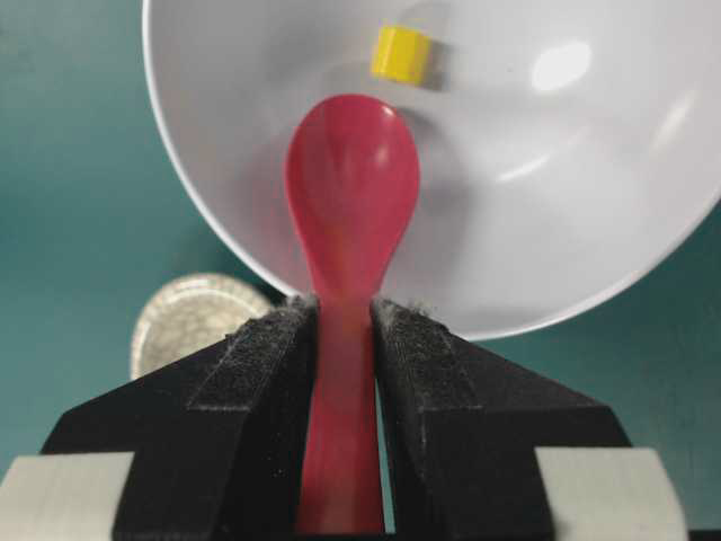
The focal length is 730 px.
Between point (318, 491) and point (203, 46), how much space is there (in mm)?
124

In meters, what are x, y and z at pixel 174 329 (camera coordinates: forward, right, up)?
(0.266, -0.066, -0.018)

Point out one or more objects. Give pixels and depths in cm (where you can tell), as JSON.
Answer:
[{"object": "spoon", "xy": [352, 182]}, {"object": "bowl", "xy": [586, 249], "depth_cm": 19.4}]

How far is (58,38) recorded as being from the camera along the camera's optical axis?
26.5 cm

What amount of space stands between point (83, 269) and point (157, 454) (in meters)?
0.223

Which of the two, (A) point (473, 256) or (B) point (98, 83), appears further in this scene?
(B) point (98, 83)

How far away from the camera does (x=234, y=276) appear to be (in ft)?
0.887

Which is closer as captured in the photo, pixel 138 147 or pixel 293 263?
pixel 293 263

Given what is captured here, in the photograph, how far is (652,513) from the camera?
0.236 ft

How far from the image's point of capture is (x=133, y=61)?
0.259 metres

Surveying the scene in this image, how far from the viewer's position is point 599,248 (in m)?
0.191

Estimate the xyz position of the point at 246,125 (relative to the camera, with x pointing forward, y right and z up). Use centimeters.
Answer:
(21.4, -3.2, 4.5)

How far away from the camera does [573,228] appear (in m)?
0.201

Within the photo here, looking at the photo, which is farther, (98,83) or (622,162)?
(98,83)

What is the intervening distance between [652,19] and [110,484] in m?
0.188

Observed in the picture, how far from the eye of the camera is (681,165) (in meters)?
0.185

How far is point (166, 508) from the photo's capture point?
0.073 meters
